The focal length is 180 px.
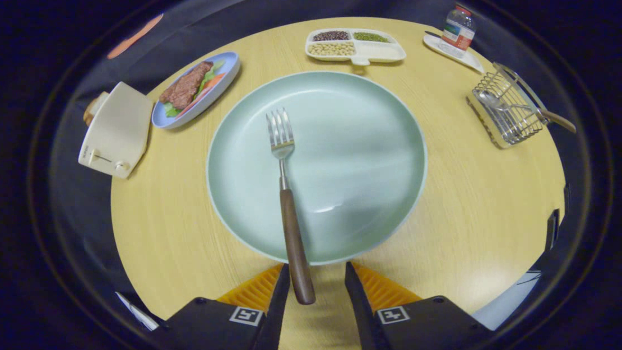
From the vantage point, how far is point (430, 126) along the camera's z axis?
0.165 metres

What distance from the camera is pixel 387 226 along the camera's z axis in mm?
133

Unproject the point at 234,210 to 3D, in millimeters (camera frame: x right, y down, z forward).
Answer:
(-72, 37, 156)

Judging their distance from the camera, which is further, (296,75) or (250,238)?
(296,75)

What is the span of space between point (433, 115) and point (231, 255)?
0.293 m

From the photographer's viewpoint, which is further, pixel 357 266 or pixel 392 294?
pixel 357 266

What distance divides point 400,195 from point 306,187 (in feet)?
0.278

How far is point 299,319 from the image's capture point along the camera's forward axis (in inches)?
4.82

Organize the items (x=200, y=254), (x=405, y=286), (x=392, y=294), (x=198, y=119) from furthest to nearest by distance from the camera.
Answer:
(x=198, y=119) → (x=200, y=254) → (x=405, y=286) → (x=392, y=294)

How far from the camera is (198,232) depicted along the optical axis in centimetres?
17.2

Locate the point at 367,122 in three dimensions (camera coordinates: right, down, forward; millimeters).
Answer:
(57, -62, 172)

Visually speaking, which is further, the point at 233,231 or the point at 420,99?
the point at 420,99

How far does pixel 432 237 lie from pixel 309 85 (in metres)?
0.230

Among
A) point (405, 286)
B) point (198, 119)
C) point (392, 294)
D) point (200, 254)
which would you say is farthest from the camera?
point (198, 119)

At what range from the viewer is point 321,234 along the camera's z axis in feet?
0.476

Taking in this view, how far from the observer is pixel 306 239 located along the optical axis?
145 millimetres

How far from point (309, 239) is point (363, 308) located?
0.084 meters

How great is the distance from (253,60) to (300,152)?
10.87 inches

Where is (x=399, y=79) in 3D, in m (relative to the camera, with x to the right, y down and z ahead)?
(0.120, -0.158, 0.195)

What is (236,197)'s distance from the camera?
165 mm

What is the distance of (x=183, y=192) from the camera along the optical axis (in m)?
0.195

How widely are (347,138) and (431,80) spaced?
7.55 inches

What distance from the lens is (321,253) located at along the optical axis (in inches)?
5.20
